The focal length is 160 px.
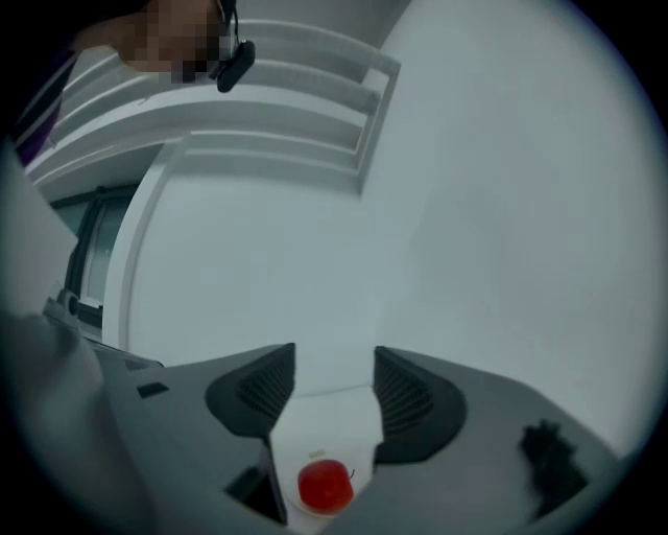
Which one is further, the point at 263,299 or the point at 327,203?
the point at 327,203

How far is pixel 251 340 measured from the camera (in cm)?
45.9

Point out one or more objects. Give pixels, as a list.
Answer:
- apple [325, 487]

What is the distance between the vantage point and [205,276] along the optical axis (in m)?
0.448

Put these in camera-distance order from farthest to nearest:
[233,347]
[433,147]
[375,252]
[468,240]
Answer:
[375,252], [233,347], [433,147], [468,240]

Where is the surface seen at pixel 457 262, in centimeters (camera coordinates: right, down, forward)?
(27.5, -0.8, 30.2)

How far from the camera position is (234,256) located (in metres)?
0.497

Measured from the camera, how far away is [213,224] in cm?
49.3

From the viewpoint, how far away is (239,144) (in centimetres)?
59.5

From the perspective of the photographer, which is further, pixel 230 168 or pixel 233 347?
pixel 230 168

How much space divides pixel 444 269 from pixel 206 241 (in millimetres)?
744

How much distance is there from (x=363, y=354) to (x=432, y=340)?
1.008 ft

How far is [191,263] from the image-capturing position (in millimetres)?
438

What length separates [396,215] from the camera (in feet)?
1.643

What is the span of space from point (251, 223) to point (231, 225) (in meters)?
0.075

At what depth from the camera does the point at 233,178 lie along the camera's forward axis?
0.554m

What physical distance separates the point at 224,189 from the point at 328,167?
500 millimetres

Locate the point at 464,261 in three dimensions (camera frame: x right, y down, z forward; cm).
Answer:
(28.1, -1.0, 28.4)
